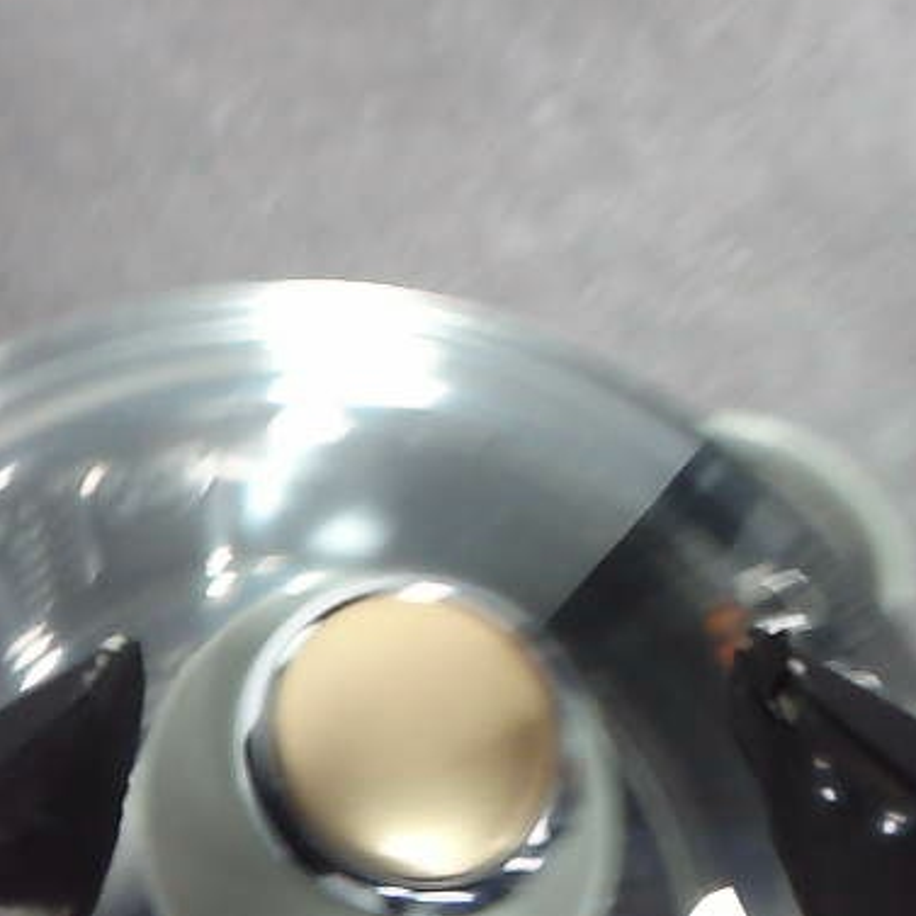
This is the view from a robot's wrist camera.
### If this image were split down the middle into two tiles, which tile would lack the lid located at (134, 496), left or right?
right

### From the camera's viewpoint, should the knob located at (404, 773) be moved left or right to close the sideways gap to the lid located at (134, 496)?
left

